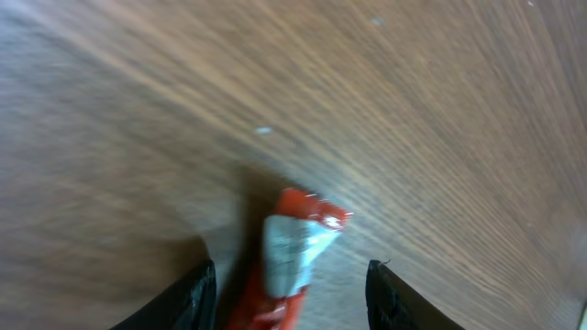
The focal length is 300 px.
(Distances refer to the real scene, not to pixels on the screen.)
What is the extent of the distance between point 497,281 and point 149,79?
0.243 m

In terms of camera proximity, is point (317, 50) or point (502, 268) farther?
point (502, 268)

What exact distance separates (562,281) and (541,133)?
16.5cm

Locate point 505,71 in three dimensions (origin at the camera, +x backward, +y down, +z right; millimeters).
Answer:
(-164, -52, 120)

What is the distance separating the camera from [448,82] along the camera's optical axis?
0.464 ft

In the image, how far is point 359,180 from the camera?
12.3 centimetres

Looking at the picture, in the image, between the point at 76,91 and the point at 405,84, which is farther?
the point at 405,84

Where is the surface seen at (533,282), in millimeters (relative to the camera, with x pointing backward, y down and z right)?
(-235, 95, 194)

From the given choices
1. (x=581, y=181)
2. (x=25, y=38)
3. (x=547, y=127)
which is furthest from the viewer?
(x=581, y=181)

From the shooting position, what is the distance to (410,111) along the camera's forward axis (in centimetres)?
13.1

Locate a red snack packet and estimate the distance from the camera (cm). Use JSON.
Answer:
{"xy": [292, 252], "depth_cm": 9.3}

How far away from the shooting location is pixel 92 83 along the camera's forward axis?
0.242 ft

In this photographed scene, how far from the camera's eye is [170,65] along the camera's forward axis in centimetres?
8.2

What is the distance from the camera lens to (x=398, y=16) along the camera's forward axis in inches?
4.69

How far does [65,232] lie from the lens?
0.076 metres

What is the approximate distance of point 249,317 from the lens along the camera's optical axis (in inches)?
3.76
